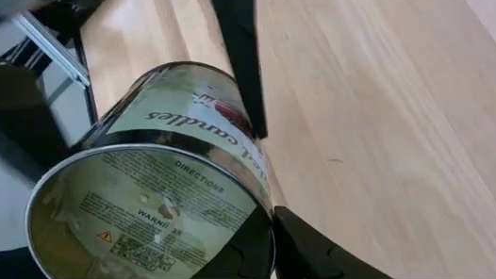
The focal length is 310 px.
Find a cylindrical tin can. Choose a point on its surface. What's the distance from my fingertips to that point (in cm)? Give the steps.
Where the fingertips would meet: at (268, 219), depth ≈ 10.9 cm
Cylindrical tin can: at (144, 203), depth ≈ 11.8 cm
Forward = object depth - fingertip depth = 11.8 - 10.9 = 0.9 cm
Right of the fingertips ≈ -4.7 cm
Down from the fingertips ≈ -0.5 cm
Total distance = √(forward² + right² + down²) = √(0.9² + (-4.7)² + (-0.5)²) = 4.8 cm
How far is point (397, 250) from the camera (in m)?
0.23
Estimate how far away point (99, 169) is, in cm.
10.8
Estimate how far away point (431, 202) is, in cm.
21.8
